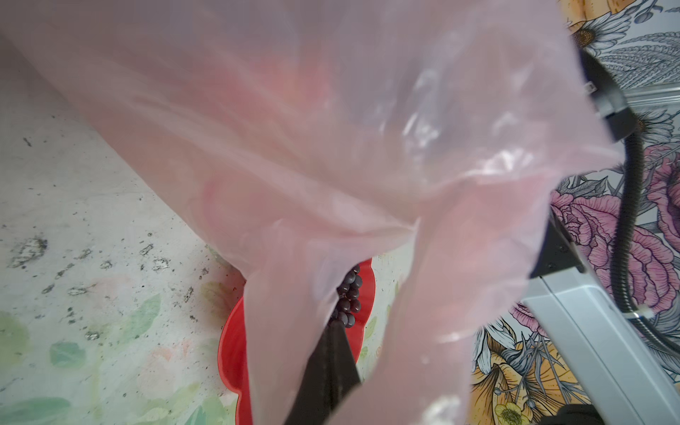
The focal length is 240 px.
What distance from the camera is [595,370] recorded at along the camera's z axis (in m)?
0.21

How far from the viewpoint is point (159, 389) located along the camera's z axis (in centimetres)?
20.2

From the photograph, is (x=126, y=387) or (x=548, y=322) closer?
(x=126, y=387)

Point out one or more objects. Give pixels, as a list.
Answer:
- floppy plastic bag (332, 146)

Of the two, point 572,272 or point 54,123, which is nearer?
point 54,123

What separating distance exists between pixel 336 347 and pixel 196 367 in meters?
0.22

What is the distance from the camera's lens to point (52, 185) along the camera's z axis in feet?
0.49

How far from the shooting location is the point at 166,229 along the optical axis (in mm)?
199

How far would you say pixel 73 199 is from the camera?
157 mm

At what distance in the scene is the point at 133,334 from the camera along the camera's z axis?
0.19m

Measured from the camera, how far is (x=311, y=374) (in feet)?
0.23

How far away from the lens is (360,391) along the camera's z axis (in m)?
0.06

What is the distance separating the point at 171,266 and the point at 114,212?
0.190ft

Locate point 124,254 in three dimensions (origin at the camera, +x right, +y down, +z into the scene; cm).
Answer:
(-15.5, 3.5, 17.8)

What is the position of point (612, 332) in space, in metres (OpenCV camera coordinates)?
(0.238, 0.102, 0.202)

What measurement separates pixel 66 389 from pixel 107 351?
2.5cm

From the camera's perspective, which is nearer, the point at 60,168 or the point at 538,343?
the point at 60,168

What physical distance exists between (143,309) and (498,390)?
0.80 m
